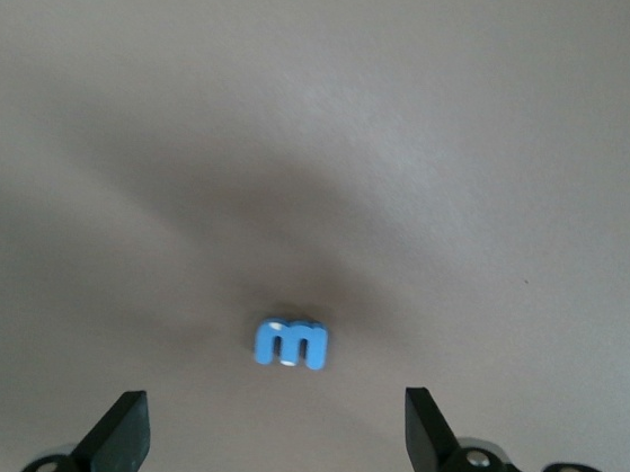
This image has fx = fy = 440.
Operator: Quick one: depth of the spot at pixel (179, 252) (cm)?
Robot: 22.7 centimetres or so.
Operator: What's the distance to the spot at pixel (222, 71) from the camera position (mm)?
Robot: The camera is 212 millimetres from the spot at pixel (222, 71).
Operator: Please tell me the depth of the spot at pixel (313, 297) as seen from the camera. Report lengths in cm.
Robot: Its depth is about 23.1 centimetres.
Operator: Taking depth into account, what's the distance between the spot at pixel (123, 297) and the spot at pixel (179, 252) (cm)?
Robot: About 4.1 centimetres.
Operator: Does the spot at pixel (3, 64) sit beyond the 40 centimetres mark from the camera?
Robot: no
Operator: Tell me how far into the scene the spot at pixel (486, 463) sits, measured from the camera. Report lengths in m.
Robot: Roughly 0.101 metres from the viewpoint.
